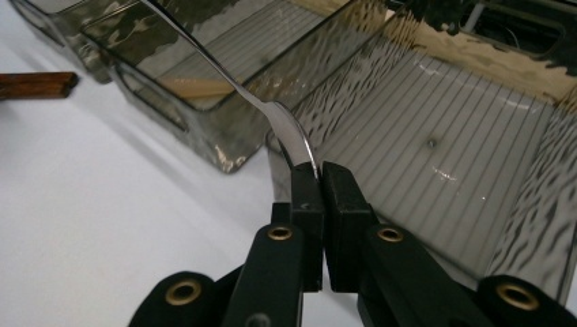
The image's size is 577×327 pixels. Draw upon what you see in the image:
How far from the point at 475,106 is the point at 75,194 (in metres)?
0.361

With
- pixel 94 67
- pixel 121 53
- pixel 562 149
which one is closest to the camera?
pixel 562 149

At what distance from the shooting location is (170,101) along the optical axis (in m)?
0.198

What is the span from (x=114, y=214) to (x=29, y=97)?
0.585ft

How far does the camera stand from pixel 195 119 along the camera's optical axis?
0.192 m

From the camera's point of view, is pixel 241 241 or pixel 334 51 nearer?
pixel 241 241

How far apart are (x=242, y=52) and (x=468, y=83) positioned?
0.788ft

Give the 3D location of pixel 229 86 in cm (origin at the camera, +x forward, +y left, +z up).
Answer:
(28.3, 5.6, 7.4)

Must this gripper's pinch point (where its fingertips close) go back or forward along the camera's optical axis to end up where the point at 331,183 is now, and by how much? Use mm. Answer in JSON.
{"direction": "back", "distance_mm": 24}

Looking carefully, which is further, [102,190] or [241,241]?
[102,190]

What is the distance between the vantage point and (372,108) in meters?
0.282

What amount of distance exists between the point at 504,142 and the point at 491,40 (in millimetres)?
109

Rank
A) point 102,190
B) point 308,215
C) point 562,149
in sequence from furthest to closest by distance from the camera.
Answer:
point 102,190, point 562,149, point 308,215

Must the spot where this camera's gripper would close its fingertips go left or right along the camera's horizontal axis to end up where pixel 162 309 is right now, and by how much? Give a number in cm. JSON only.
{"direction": "left", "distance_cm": 3.1}

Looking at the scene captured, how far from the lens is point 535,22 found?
0.264 m

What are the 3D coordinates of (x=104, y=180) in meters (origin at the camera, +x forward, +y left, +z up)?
(0.244, 0.153, -0.014)

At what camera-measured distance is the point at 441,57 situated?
0.321 meters

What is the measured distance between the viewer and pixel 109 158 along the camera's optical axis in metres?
0.256

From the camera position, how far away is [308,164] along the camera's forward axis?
0.359ft

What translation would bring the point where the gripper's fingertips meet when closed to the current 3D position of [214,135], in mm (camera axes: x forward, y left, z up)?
(89, 59, 26)

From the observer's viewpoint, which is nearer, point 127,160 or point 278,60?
point 278,60

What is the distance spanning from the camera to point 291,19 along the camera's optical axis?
36.6 cm

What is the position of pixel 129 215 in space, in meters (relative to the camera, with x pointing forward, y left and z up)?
(0.226, 0.121, -0.040)

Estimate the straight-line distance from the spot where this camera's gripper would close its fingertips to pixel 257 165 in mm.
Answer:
140

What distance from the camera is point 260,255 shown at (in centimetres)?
6.2

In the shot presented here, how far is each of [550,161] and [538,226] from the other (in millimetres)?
71

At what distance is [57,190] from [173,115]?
0.116 m
